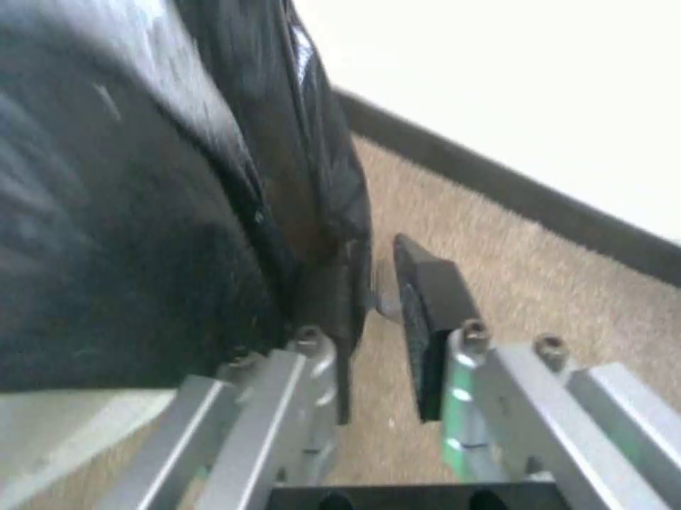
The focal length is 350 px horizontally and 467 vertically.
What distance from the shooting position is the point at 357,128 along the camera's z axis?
1.883ft

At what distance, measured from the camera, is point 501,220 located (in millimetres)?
546

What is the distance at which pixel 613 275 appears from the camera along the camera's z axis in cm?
52.2

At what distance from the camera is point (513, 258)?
1.738 ft

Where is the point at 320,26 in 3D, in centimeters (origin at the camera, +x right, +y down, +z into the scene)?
(-3.0, -24.7, 49.5)

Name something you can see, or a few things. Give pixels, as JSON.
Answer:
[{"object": "film", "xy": [212, 213]}]

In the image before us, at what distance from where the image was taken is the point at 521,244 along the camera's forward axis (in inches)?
21.04

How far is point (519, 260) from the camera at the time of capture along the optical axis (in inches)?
20.81

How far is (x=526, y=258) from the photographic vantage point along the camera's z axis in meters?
0.529

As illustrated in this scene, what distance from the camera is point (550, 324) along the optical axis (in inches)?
19.70
